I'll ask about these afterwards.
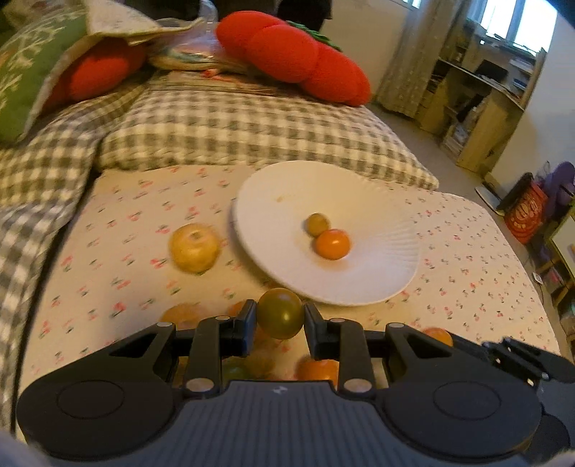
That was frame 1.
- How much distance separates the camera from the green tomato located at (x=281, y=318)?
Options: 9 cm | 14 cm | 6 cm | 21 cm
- 14 cm
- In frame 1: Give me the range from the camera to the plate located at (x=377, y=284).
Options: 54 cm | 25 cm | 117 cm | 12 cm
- 25 cm
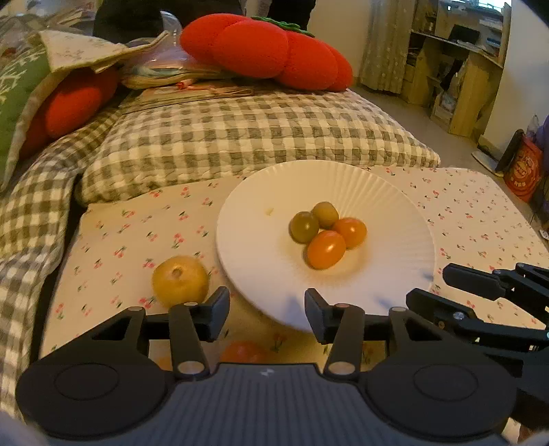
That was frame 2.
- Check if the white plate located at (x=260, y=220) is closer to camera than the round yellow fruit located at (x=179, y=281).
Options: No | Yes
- No
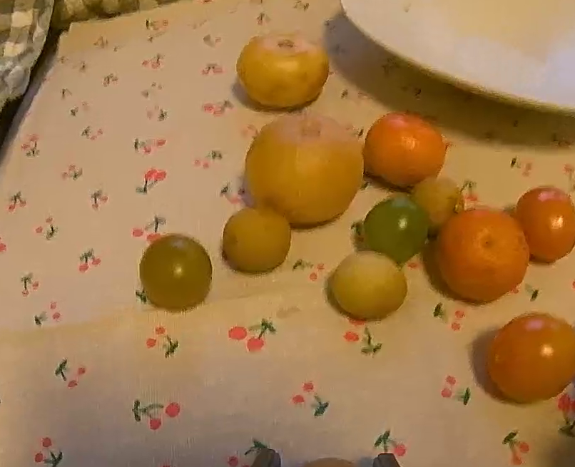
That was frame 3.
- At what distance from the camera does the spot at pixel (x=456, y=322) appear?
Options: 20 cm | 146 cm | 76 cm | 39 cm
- 20 cm
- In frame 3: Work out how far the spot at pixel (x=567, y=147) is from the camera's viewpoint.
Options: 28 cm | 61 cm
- 28 cm
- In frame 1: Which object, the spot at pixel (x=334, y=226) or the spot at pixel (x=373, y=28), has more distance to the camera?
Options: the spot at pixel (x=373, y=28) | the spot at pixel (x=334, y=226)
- the spot at pixel (x=373, y=28)
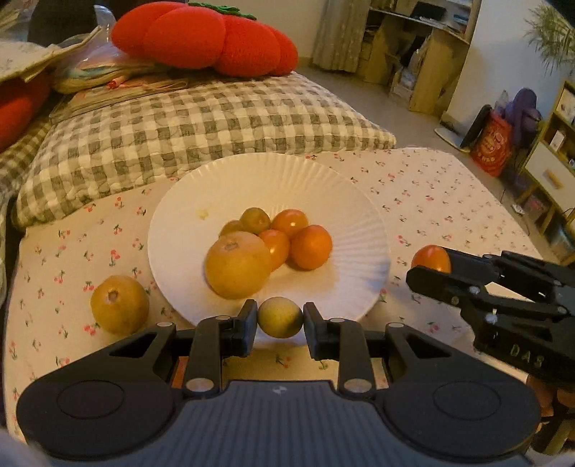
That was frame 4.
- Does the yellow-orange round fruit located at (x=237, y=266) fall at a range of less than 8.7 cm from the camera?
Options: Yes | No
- No
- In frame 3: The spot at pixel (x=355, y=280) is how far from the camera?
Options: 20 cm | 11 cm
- 20 cm
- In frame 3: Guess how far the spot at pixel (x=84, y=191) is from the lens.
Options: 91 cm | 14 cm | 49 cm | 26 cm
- 26 cm
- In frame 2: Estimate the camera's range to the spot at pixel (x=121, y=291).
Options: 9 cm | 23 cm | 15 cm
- 23 cm
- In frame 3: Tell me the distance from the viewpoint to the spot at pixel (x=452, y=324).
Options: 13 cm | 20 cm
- 20 cm
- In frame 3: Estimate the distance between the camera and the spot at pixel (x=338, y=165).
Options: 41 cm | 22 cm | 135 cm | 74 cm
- 22 cm
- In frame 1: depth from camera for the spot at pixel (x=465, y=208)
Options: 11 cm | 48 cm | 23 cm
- 48 cm
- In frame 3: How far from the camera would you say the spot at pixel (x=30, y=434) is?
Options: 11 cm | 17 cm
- 17 cm
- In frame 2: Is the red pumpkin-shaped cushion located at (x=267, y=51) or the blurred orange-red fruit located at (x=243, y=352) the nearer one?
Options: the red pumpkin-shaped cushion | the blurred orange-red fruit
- the blurred orange-red fruit
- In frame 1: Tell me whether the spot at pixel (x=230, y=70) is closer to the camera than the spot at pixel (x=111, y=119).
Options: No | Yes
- No
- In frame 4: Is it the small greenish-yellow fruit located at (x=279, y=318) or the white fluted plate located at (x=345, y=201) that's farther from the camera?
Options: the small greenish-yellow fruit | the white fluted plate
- the white fluted plate
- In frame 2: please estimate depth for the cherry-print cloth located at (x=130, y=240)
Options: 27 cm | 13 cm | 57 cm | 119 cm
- 27 cm
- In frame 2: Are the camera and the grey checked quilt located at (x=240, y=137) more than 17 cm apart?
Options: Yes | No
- Yes
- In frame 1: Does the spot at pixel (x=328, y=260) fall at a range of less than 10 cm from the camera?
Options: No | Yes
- No
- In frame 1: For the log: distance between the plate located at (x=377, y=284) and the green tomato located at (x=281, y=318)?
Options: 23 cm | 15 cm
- 15 cm
